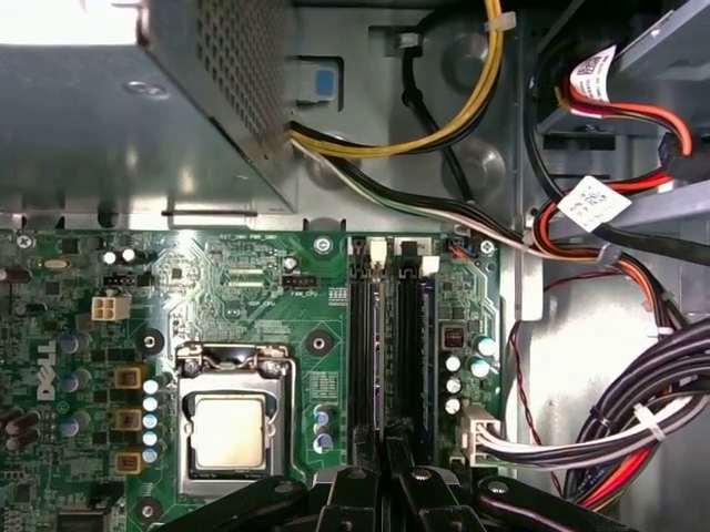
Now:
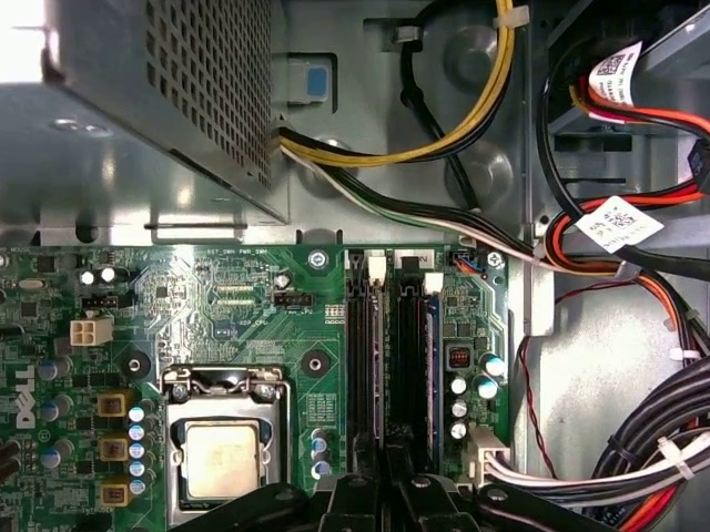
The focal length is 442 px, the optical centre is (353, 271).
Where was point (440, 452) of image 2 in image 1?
[435, 426]
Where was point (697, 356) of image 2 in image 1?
[670, 332]
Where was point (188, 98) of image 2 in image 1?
[223, 77]
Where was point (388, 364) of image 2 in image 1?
[388, 344]
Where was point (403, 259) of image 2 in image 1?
[402, 245]
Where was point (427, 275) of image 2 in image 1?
[425, 258]
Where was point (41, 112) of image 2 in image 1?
[123, 73]
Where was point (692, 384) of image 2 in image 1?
[666, 354]
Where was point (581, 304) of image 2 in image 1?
[569, 292]
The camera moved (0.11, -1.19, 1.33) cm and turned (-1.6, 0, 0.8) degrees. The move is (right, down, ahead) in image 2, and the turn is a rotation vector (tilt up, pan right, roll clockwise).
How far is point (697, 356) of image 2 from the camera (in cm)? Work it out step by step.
In image 1: (670, 332)
Lens distortion: small
With the camera's turn undone = (670, 332) rotated by (1.6, 0, -0.8) degrees = (670, 315)
Shift in y = 315 − 356 = -41 px
Pixels from centre = 315 − 271 = 44 px
Depth = (focal length × move down − pixels from centre × move ahead) ÷ shift = (442 × (-1.19) − 44 × 1.33) ÷ (-41) = (-525.98 − 58.52) ÷ (-41) = -584.5 ÷ (-41) = 14.3 cm
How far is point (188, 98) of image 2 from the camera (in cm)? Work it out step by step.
In image 1: (223, 77)
Lens distortion: small
With the camera's turn undone = (223, 77) rotated by (1.6, 0, -0.8) degrees = (219, 64)
Shift in y = 64 − 98 = -34 px
Pixels from centre = 64 − 271 = -207 px
Depth = (focal length × move down − pixels from centre × move ahead) ÷ shift = (442 × (-1.19) − (-207) × 1.33) ÷ (-34) = (-525.98 − (-275.31)) ÷ (-34) = -250.67 ÷ (-34) = 7.4 cm
